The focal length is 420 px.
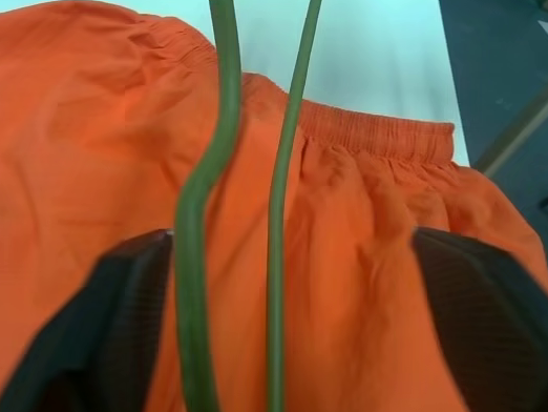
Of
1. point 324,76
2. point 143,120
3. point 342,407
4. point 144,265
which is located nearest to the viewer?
point 144,265

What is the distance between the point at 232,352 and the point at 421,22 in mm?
371

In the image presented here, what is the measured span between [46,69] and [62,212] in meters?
0.094

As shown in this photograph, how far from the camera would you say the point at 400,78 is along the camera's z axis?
327 millimetres

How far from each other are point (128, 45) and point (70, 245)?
128mm

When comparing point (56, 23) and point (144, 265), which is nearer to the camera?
point (144, 265)

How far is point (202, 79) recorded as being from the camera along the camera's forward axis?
225mm

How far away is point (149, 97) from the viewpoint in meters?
0.214

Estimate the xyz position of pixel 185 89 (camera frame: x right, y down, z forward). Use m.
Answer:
(-0.047, -0.061, 0.217)

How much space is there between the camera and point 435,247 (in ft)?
0.303

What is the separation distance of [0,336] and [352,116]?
196mm

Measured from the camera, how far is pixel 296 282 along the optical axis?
16.7 centimetres

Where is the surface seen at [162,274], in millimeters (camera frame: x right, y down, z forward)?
(-24, 15, 88)

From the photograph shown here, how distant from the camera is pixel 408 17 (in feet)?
1.289

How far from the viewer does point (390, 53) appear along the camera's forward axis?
0.346 meters

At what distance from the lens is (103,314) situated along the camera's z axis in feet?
0.208

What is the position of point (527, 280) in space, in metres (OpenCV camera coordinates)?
(0.043, 0.013, 0.071)

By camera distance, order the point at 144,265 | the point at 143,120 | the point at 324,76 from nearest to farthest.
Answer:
the point at 144,265, the point at 143,120, the point at 324,76

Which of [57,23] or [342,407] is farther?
[57,23]

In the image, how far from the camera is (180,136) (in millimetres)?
192

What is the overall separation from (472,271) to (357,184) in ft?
0.440

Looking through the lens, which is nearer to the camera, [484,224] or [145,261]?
[145,261]

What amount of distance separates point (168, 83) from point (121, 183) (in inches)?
2.88
